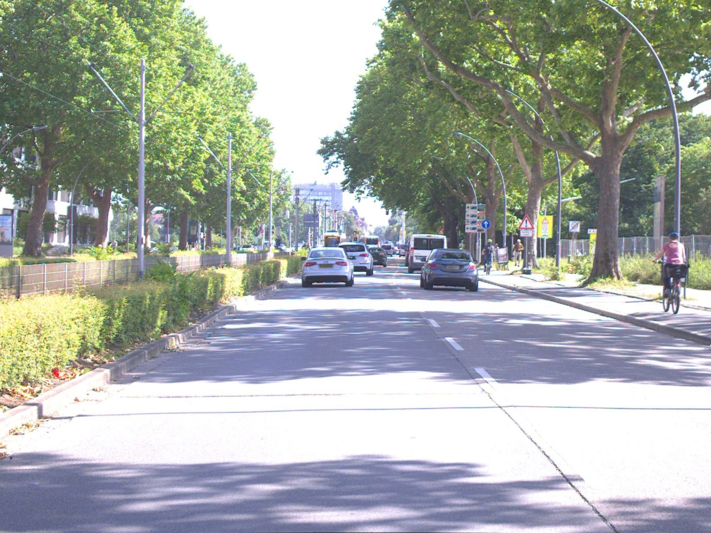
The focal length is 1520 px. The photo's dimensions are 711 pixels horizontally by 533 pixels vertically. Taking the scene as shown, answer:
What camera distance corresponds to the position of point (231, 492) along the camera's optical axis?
31.4 ft

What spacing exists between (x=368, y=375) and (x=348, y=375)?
0.24 meters

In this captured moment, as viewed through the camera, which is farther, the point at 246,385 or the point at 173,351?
the point at 173,351

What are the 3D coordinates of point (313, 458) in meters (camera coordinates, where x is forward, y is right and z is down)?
(10.93, -0.30, 1.37)

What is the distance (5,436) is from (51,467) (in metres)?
1.28

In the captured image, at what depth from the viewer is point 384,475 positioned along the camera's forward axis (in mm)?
10160

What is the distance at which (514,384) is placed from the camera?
55.3 feet

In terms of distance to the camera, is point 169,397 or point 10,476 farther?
point 169,397

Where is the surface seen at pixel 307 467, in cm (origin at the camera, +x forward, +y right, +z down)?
(1049, -33, 138)

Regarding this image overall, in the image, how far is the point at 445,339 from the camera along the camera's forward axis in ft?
81.3

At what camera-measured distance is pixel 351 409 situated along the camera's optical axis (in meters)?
14.3

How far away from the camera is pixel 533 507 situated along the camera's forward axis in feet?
29.6

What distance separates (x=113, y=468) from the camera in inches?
417

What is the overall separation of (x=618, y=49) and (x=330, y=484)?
146 ft

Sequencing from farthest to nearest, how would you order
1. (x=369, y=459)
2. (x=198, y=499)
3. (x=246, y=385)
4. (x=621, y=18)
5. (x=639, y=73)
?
(x=639, y=73), (x=621, y=18), (x=246, y=385), (x=369, y=459), (x=198, y=499)

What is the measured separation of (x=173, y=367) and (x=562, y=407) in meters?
6.69

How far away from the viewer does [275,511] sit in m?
8.84

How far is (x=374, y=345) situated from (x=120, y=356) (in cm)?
519

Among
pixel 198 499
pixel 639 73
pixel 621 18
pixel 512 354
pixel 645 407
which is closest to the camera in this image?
pixel 198 499

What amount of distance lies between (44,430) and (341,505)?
445cm

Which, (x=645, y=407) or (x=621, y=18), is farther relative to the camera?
(x=621, y=18)

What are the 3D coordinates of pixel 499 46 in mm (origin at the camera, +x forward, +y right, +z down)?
(56480, 5338, -8109)

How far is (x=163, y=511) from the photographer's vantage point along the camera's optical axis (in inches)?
348
